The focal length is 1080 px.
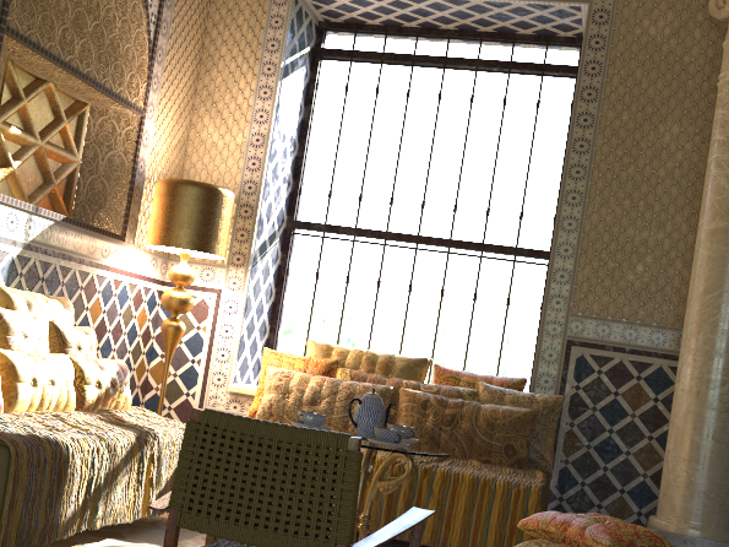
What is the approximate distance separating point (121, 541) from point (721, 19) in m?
6.47

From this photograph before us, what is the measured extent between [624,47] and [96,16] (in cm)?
465

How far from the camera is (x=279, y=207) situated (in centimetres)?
1119

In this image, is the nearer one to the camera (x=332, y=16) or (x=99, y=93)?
(x=99, y=93)

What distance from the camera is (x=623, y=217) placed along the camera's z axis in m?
9.80

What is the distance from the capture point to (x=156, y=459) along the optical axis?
7585 millimetres

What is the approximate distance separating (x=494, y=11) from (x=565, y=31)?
790 millimetres

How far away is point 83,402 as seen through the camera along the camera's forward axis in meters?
7.62

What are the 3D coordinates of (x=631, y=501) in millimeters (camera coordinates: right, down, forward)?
(2292, 1962, 9501)

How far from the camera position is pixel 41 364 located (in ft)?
23.1

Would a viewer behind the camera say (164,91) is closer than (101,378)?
No

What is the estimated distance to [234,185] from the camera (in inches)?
418

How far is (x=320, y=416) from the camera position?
6841 mm

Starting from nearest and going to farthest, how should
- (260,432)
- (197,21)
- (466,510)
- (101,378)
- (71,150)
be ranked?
(260,432) → (101,378) → (466,510) → (71,150) → (197,21)

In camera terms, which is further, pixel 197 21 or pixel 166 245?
pixel 197 21

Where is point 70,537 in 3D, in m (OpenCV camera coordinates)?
(-1.95, 1.75, 7.01)

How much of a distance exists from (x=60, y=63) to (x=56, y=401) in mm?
2673

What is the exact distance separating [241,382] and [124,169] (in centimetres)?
248

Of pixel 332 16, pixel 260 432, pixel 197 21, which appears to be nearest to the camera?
pixel 260 432

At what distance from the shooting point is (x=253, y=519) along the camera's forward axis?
3585mm

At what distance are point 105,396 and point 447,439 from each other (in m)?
2.90

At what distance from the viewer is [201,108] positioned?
10794 mm

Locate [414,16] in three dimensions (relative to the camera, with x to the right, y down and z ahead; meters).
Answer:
(0.49, -2.58, 11.08)
